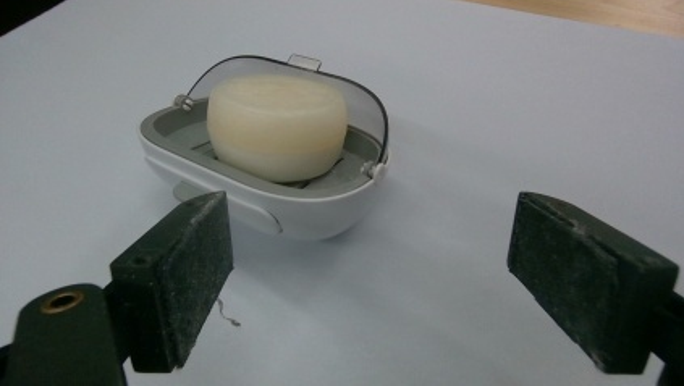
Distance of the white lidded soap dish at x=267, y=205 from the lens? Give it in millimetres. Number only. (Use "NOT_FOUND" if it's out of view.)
142
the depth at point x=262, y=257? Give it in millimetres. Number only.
192
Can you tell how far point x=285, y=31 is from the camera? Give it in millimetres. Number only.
313
